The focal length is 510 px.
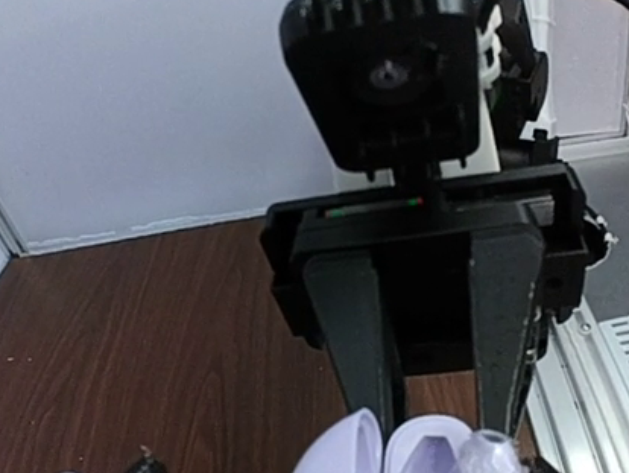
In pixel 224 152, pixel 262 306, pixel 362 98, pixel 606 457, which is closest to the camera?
pixel 362 98

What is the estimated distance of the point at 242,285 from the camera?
0.58m

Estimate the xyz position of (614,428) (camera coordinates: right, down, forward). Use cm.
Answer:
(23.6, 15.4, 33.8)

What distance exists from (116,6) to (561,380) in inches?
25.48

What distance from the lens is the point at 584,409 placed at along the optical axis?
1.182ft

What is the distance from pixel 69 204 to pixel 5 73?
0.763 feet

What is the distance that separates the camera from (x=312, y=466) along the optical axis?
0.301 feet

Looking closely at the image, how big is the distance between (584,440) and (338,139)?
1.177ft

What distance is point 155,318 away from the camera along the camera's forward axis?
0.57 metres

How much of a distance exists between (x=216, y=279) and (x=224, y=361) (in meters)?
0.13

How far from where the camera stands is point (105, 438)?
1.453ft

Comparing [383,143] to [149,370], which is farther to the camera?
[149,370]

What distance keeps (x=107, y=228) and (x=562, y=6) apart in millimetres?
745

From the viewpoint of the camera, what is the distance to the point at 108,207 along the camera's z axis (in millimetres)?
758

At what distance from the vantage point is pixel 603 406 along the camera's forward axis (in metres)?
0.36

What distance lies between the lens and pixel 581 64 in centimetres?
59.8

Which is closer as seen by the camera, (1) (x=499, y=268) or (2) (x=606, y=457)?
(1) (x=499, y=268)

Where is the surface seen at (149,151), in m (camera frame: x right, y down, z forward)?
(-0.236, -0.120, 0.698)

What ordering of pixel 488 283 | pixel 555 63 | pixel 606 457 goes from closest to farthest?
pixel 488 283 < pixel 606 457 < pixel 555 63

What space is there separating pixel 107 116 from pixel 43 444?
439mm

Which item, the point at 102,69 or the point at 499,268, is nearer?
the point at 499,268

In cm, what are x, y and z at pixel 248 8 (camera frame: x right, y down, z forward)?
(-8.2, -27.6, 57.6)

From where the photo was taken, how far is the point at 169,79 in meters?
0.63
